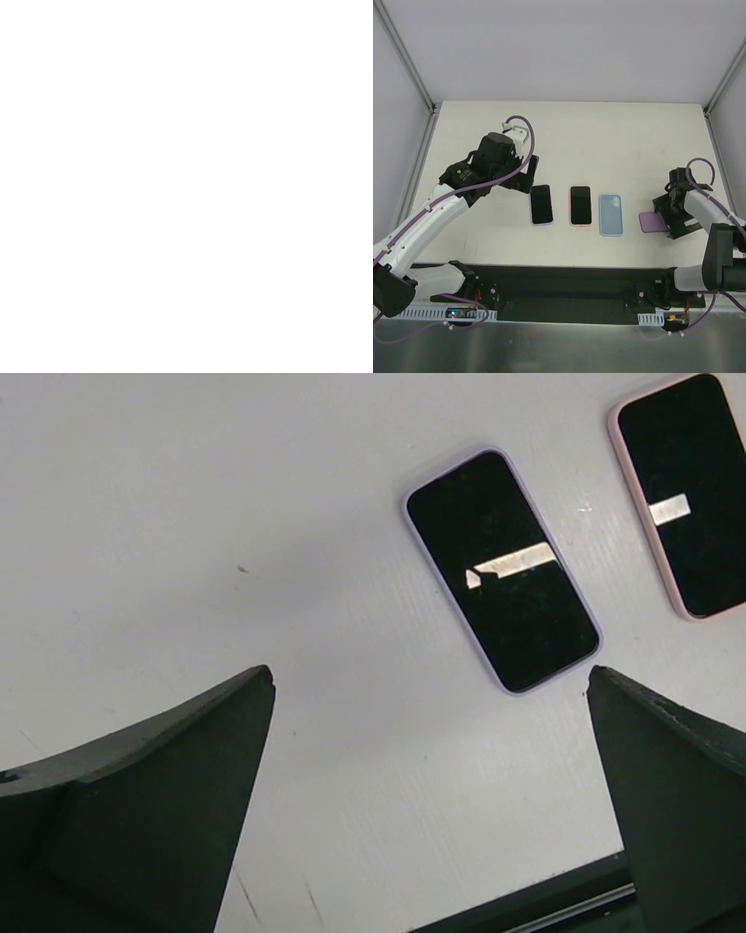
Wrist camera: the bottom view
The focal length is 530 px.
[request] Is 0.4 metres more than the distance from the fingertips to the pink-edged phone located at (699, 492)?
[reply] yes
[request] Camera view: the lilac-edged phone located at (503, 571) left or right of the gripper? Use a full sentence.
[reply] With respect to the fingers, the lilac-edged phone located at (503, 571) is located on the right.
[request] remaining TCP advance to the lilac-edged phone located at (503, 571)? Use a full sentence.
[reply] For the fingertips to be even with the lilac-edged phone located at (503, 571), the arm must advance 153 millimetres.
